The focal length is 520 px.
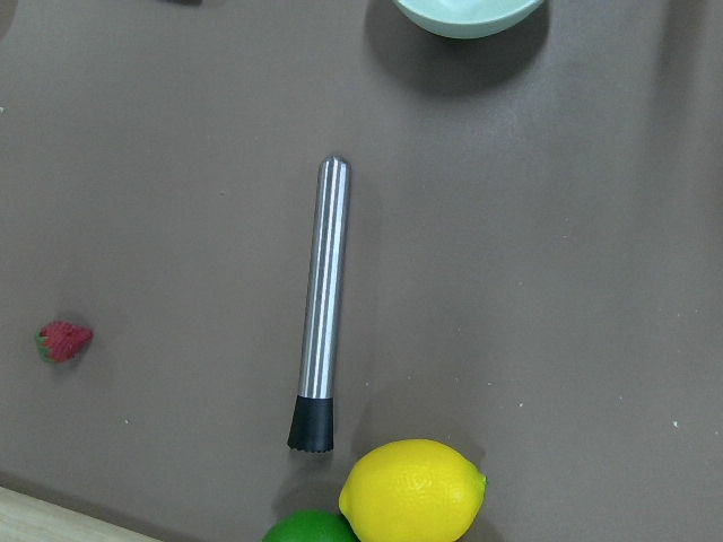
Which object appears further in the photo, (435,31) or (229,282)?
(229,282)

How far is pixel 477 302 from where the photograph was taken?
0.369 metres

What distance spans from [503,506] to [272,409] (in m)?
0.174

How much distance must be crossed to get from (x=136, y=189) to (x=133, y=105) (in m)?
0.071

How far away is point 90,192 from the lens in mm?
427

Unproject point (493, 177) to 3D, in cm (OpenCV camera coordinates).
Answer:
(9.4, -6.6, 37.5)

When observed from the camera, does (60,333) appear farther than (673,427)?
Yes

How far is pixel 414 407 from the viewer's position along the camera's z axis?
14.51 inches

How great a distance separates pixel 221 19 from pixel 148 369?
286mm

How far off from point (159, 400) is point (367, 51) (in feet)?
1.022

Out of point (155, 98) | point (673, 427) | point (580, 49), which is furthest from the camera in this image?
point (155, 98)

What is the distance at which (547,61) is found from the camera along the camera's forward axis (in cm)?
37.7

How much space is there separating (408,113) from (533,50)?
0.100 meters

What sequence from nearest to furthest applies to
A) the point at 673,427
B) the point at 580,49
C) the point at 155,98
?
1. the point at 673,427
2. the point at 580,49
3. the point at 155,98

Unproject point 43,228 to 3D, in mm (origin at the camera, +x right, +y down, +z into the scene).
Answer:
(-264, -34, 431)

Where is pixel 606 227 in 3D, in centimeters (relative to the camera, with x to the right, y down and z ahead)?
(16.7, -2.9, 35.9)

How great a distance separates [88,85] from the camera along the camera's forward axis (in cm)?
43.8

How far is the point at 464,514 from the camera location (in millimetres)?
311

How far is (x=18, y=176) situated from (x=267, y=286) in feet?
0.792

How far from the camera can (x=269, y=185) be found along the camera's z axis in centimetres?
40.2

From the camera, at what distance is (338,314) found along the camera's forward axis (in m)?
0.372

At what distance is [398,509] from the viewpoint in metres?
0.306
